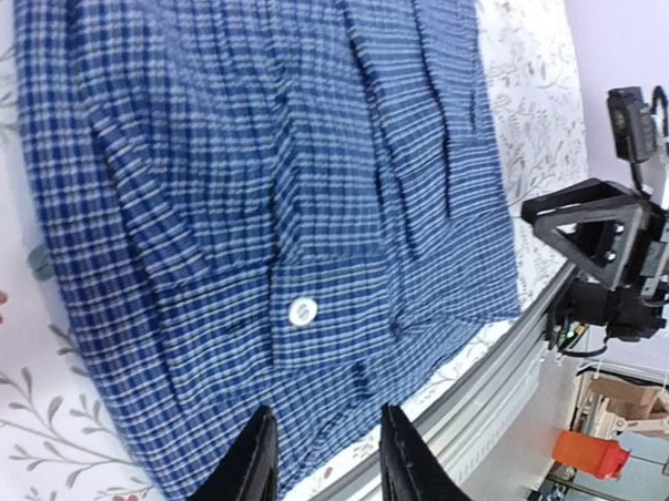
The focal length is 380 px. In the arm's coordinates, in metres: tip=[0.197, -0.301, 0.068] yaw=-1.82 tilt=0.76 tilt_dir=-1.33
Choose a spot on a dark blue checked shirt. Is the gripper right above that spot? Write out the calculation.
Dark blue checked shirt: pixel (261, 149)
Where the gripper would land: (229, 348)
Error right in the picture ≈ 0.014 m
Error up in the picture ≈ 0.077 m
Picture right, in the arm's axes = (cos(yaw), sin(yaw)) = (cos(-1.82), sin(-1.82)) = (-0.247, -0.969)
Picture up, in the arm's axes = (-sin(yaw), cos(yaw)) = (0.969, -0.247)
Move = error right · picture right + error up · picture up = 0.014 · (-0.247, -0.969) + 0.077 · (0.969, -0.247) = (0.071, -0.033) m
New position = tip + move = (0.197, -0.301) + (0.071, -0.033) = (0.268, -0.334) m
Distance to move = √(0.071² + (-0.033)²) = 0.078 m
Lined up (within 0.02 m)? 0.078 ≥ 0.02, so no
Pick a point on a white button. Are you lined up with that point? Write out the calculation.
White button: pixel (303, 309)
Where the gripper would land: (229, 348)
Error right in the picture ≈ 0.033 m
Error up in the picture ≈ 0.011 m
Picture right, in the arm's axes = (cos(yaw), sin(yaw)) = (cos(-1.82), sin(-1.82)) = (-0.247, -0.969)
Picture up, in the arm's axes = (-sin(yaw), cos(yaw)) = (0.969, -0.247)
Move = error right · picture right + error up · picture up = 0.033 · (-0.247, -0.969) + 0.011 · (0.969, -0.247) = (0.003, -0.035) m
New position = tip + move = (0.197, -0.301) + (0.003, -0.035) = (0.200, -0.336) m
Distance to move = √(0.003² + (-0.035)²) = 0.035 m
Lined up (within 0.02 m)? 0.035 ≥ 0.02, so no
